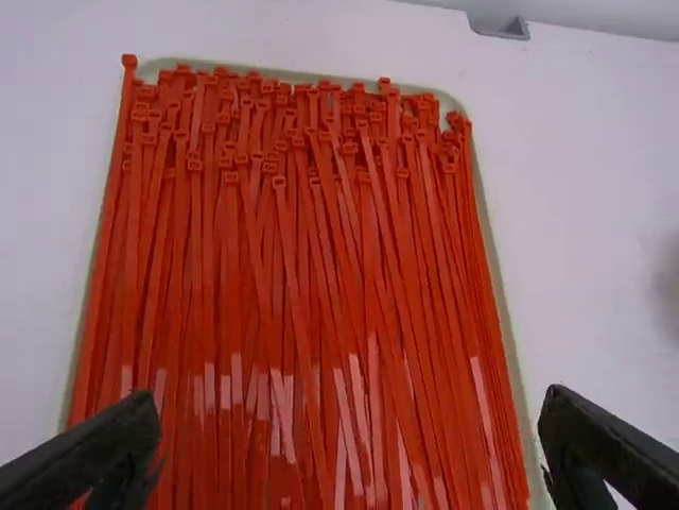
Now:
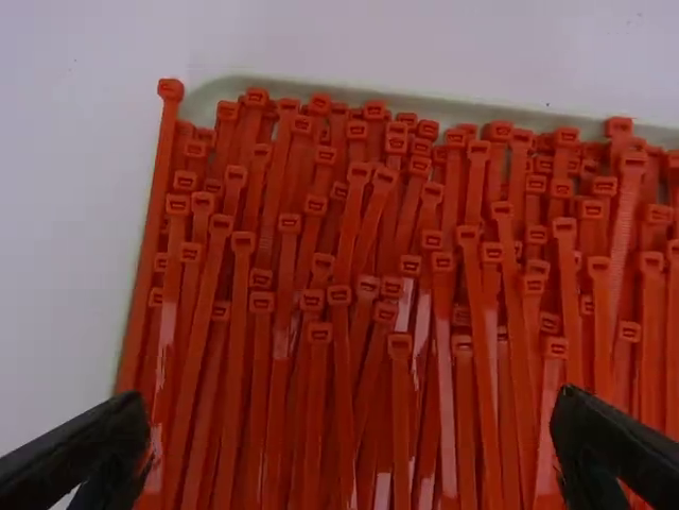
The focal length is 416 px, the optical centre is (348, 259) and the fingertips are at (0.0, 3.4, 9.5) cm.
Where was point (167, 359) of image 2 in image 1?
[136, 198]
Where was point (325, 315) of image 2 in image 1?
[234, 172]
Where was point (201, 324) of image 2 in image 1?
[156, 179]
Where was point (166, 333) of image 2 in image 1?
[134, 183]
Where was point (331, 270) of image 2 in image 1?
[235, 149]
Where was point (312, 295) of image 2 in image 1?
[225, 159]
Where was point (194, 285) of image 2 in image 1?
[151, 158]
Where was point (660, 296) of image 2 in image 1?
[415, 156]
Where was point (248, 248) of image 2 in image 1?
[185, 138]
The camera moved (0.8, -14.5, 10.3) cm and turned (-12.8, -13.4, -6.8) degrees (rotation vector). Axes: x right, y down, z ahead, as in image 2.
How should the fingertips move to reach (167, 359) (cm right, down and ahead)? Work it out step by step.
In image 1: (136, 198)
Lens distortion: small
Without the rotation = (136, 198) rotated by (12.8, 13.4, 6.8) degrees = (252, 89)
Shift in y = 89 - 359 = -270 px
Pixels from centre = 89 - 259 = -170 px
Depth = (focal length · move down - pixels from centre · move ahead) / shift = (416 · (-14.5) - (-170) · 10.3) / (-270) = (-6032 - (-1751)) / (-270) = -4281 / (-270) = 15.9 cm
Right of the camera = (x - centre x) · depth / focal length = (167 - 348) · 15.9 / 416 = -6.9 cm
Down from the camera = (y - centre y) · depth / focal length = (359 - 259) · 15.9 / 416 = 3.8 cm
From the fingertips = (right, down, depth) - fingertips = (-6.9, 3.8, 15.9) - (0.0, 3.4, 9.5) = (-6.9, 0.4, 6.4) cm
Would closing now pinch that exact spot? no
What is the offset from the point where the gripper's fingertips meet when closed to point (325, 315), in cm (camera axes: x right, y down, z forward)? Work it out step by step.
In image 1: (234, 172)
Lens distortion: small
Without the rotation = (234, 172) rotated by (12.8, 13.4, 6.8) degrees = (347, 65)
Shift in y = 65 - 315 = -250 px
Pixels from centre = 65 - 259 = -194 px
Depth = (focal length · move down - pixels from centre · move ahead) / shift = (416 · (-14.5) - (-194) · 10.3) / (-250) = (-6032 - (-1998.2)) / (-250) = -4033.8 / (-250) = 16.1 cm
Right of the camera = (x - centre x) · depth / focal length = (325 - 348) · 16.1 / 416 = -0.9 cm
Down from the camera = (y - centre y) · depth / focal length = (315 - 259) · 16.1 / 416 = 2.2 cm
From the fingertips = (right, down, depth) - fingertips = (-0.9, 2.2, 16.1) - (0.0, 3.4, 9.5) = (-0.9, -1.2, 6.6) cm
Would closing now pinch that exact spot? no
